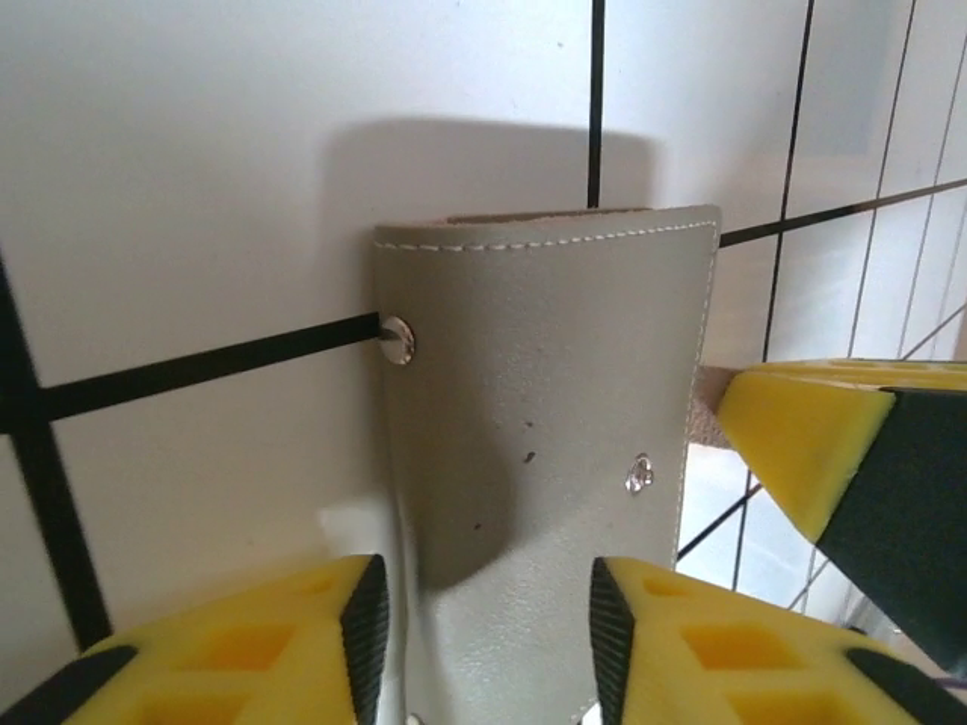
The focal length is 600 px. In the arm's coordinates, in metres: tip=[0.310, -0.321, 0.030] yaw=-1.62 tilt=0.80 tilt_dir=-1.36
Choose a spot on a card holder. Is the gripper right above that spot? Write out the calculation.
Card holder: pixel (544, 453)
Where the gripper would land: (475, 574)
Offset right in the picture ≈ 0.013 m
Offset up in the picture ≈ 0.018 m
Picture right, in the arm's axes = (cos(yaw), sin(yaw)) = (cos(-1.62), sin(-1.62)) = (-0.049, -0.999)
Picture up, in the arm's axes = (-sin(yaw), cos(yaw)) = (0.999, -0.049)
Move = offset right × picture right + offset up × picture up = 0.013 × (-0.049, -0.999) + 0.018 × (0.999, -0.049) = (0.017, -0.014) m
Goal = tip + move = (0.310, -0.321) + (0.017, -0.014) = (0.327, -0.335) m
Length of the move = √(0.017² + (-0.014)²) = 0.022 m
Lined up (within 0.02 m)? 0.022 ≥ 0.02, so no
